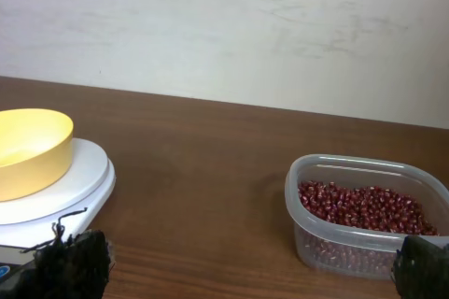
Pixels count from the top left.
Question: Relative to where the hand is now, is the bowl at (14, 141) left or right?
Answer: left

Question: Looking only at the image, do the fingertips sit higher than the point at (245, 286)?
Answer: yes

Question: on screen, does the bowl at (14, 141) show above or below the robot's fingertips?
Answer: above

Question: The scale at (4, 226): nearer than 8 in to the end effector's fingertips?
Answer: no

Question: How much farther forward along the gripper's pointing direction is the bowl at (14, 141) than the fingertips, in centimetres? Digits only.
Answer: 23.6

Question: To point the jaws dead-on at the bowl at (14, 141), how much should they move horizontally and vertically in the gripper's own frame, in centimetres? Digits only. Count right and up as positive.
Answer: -27.8, -7.6

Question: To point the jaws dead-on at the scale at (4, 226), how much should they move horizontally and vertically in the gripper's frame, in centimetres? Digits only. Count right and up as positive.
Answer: -23.1, -11.8

